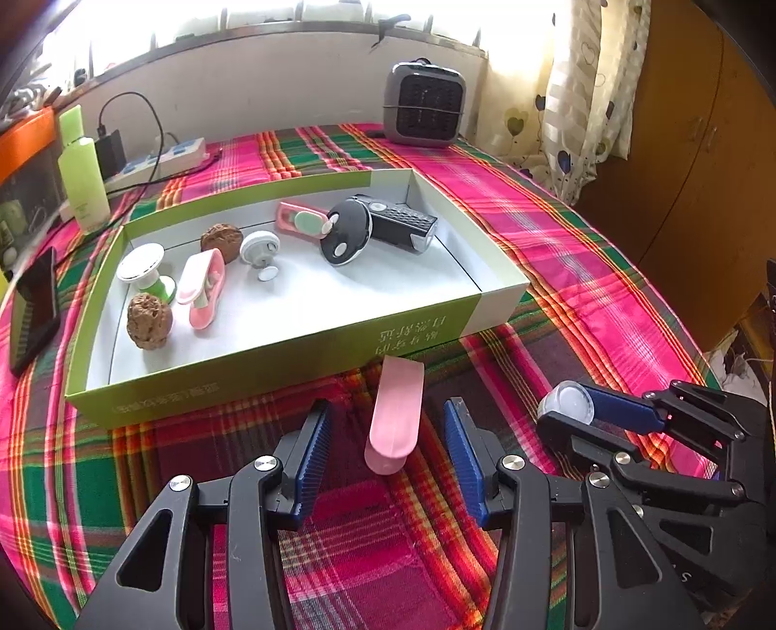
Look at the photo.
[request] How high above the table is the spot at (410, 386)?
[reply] 2.1 centimetres
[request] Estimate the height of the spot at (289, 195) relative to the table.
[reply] 2.4 centimetres
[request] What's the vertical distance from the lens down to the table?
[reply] 12.5 centimetres
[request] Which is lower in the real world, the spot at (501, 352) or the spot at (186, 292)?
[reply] the spot at (501, 352)
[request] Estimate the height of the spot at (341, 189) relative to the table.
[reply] 2.3 centimetres
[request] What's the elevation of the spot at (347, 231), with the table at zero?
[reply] 2.2 centimetres
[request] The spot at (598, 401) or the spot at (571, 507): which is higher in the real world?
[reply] the spot at (571, 507)
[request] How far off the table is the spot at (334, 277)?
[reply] 0.0 centimetres
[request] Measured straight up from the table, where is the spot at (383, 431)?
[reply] 2.3 centimetres
